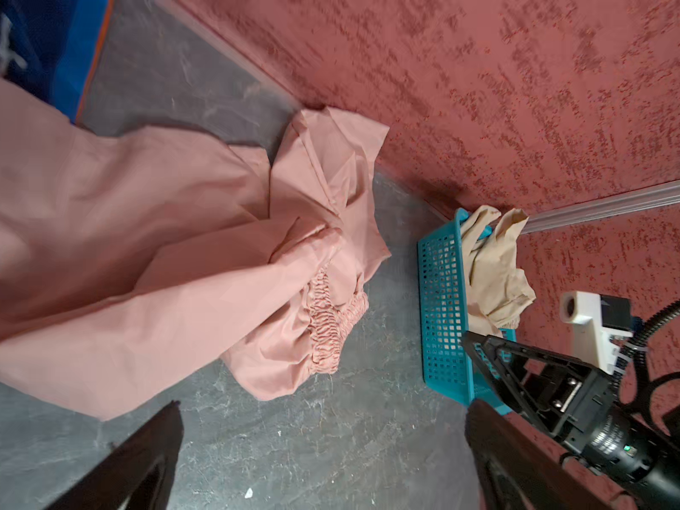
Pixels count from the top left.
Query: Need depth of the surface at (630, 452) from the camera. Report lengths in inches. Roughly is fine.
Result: Roughly 10 in from the viewpoint.
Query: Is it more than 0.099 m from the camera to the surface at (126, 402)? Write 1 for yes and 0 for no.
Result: 1
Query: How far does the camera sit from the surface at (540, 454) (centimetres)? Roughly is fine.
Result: Roughly 7 cm.
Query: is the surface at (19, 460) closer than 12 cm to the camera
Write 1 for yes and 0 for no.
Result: 0
